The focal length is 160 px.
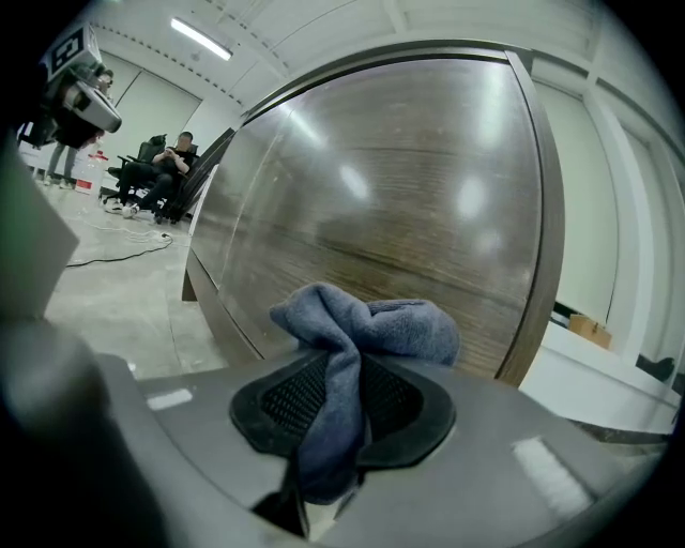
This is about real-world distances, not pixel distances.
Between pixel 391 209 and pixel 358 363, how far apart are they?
0.346ft

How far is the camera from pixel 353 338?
97 millimetres

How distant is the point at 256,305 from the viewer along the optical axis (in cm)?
16.3

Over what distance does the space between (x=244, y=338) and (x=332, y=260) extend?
154 millimetres

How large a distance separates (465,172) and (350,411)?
0.17 meters

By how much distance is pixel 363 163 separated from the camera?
12.4 centimetres

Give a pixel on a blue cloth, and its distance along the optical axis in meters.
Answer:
(360,332), 0.096 meters

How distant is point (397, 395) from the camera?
0.07 metres

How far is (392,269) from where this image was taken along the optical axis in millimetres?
99

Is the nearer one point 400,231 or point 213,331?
point 400,231

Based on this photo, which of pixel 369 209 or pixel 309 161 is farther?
pixel 309 161

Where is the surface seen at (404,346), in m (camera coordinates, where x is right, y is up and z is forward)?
(0.033, -0.044, 0.087)

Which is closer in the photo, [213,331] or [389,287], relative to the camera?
[389,287]

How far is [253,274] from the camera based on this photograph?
6.89 inches

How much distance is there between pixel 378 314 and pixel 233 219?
28.5cm

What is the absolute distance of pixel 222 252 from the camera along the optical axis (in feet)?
0.80

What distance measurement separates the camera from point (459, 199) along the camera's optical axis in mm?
85

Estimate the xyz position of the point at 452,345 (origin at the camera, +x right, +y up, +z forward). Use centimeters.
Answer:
(6.6, -4.7, 8.6)
